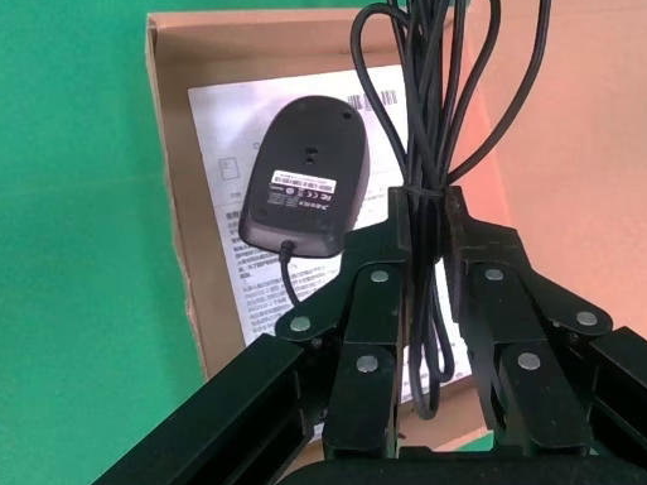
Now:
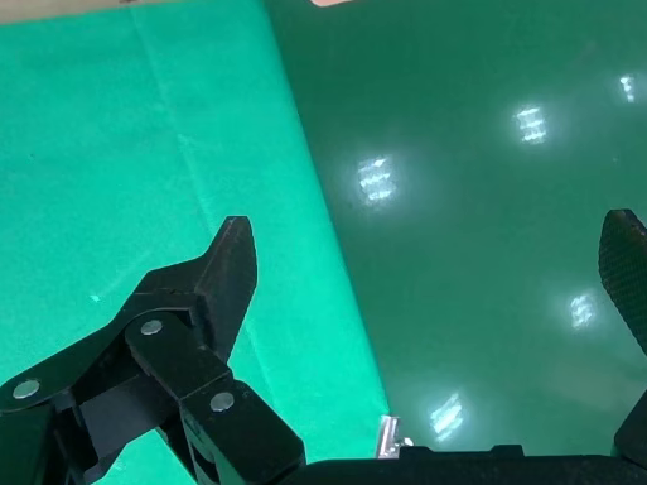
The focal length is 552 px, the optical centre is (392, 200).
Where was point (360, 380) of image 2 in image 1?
out of view
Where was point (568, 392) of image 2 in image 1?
out of view
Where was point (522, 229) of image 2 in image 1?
out of view
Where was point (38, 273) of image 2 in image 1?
out of view
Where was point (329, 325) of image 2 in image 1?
out of view
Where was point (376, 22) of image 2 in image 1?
out of view
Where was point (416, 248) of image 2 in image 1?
out of view
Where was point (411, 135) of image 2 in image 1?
out of view
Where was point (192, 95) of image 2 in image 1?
out of view
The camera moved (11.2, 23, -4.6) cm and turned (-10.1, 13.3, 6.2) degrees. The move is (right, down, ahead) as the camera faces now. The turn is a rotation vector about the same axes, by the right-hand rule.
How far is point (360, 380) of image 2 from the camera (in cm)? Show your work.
Same point in image 1: out of view, so can't triangulate
Depth by eye ≈ 49.9 cm
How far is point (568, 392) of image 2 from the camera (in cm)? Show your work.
Same point in image 1: out of view, so can't triangulate
Depth by eye ≈ 68.8 cm
